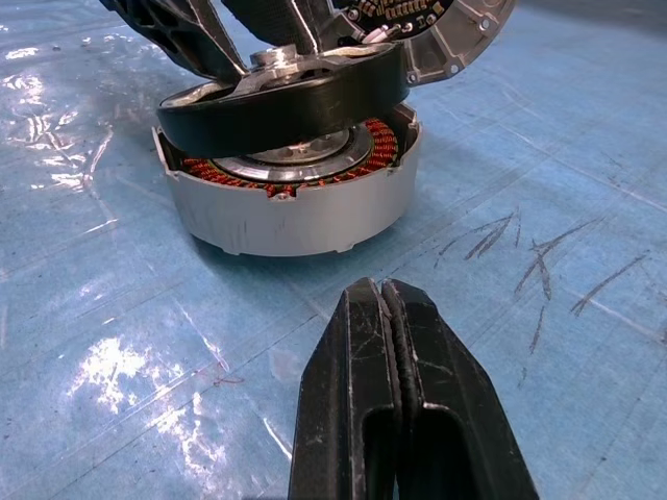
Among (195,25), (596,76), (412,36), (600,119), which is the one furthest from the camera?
(596,76)

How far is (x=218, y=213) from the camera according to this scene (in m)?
0.12

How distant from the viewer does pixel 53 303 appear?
0.13 meters

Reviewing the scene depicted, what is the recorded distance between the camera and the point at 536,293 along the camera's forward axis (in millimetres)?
135

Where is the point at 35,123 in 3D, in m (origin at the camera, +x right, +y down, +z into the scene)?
(-0.156, -0.068, 0.215)

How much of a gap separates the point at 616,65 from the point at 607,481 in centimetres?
32.4

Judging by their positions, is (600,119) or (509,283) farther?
(600,119)

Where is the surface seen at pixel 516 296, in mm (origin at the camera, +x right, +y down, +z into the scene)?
(61, 15, 134)

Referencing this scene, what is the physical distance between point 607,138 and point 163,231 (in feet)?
0.74

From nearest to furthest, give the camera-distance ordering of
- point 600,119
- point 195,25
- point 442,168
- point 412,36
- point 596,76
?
point 195,25, point 412,36, point 442,168, point 600,119, point 596,76

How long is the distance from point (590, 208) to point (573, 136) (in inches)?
2.60

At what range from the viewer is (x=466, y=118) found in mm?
227

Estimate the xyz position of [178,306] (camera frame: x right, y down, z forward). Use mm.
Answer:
(-48, 18, 130)

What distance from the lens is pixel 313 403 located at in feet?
0.21

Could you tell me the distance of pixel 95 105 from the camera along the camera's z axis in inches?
9.14

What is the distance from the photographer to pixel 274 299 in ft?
0.44

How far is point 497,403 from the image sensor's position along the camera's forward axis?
0.209 ft

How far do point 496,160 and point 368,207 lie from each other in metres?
0.10

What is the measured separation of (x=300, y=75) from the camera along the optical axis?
11.5 centimetres

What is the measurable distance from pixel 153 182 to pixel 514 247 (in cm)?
15.0

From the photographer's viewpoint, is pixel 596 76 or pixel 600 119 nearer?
pixel 600 119

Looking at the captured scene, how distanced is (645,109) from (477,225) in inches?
6.93

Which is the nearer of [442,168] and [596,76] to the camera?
[442,168]
